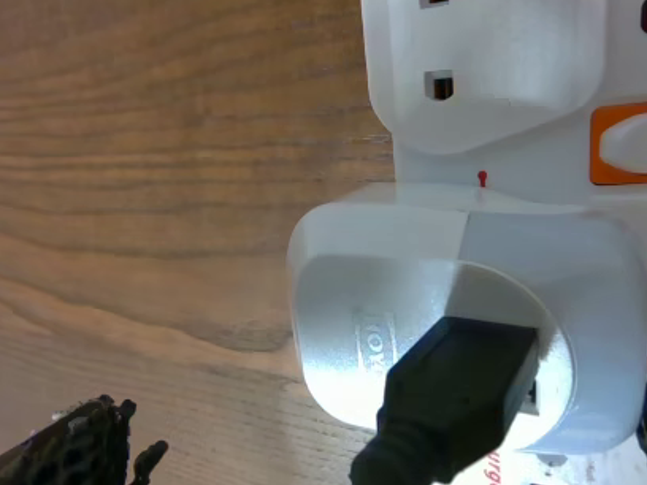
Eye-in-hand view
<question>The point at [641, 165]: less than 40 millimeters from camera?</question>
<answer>No.</answer>
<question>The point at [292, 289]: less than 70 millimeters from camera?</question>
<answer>No.</answer>
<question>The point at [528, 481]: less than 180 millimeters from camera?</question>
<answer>Yes.</answer>
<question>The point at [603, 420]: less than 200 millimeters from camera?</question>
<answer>Yes.</answer>
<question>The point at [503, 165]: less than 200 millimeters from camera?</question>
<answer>Yes.</answer>
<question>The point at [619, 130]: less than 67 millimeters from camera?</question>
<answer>No.</answer>
